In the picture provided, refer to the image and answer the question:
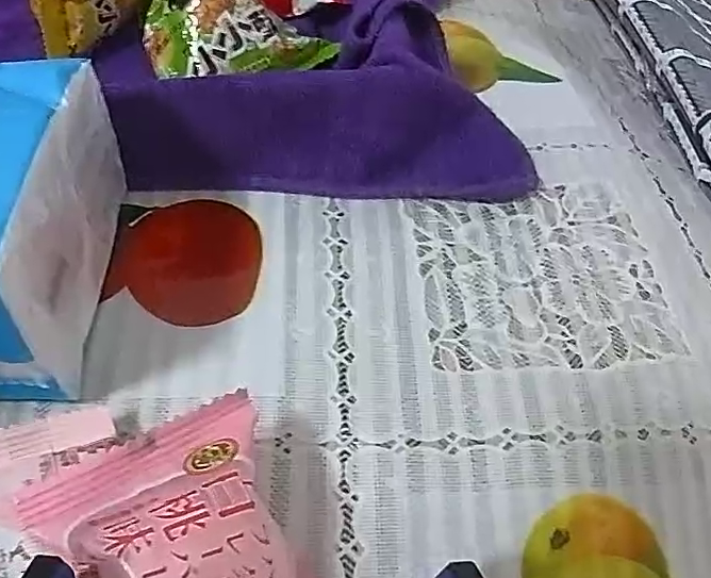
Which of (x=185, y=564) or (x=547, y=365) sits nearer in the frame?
(x=185, y=564)

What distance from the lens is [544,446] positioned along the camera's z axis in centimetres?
15.4

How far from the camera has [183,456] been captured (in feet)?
0.41

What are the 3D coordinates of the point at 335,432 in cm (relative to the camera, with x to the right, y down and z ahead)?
(-0.4, 3.4, 15.3)

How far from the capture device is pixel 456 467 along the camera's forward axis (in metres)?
0.15

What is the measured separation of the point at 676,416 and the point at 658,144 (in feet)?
0.44

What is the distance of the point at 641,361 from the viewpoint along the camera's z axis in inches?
6.80

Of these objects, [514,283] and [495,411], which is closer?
[495,411]

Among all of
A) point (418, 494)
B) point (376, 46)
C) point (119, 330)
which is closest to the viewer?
point (418, 494)

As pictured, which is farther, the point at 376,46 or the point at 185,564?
the point at 376,46

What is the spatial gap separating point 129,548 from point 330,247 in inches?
4.35

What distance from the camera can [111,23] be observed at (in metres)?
0.27

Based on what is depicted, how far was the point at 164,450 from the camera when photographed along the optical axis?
0.12m

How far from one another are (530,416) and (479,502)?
0.03 metres

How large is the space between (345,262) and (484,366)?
1.99 inches

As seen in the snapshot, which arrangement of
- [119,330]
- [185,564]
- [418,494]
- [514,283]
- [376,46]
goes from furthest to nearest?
[376,46] → [514,283] → [119,330] → [418,494] → [185,564]

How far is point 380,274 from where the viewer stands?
189mm

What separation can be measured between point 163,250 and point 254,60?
8.6cm

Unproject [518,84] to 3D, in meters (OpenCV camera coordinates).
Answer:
(0.071, -0.089, 0.267)

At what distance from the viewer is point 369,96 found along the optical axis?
19.6 centimetres

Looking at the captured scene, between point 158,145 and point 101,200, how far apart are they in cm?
3.0

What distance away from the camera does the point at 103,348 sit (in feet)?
0.54

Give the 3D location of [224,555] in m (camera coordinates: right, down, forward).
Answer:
(-0.023, 0.048, 0.110)
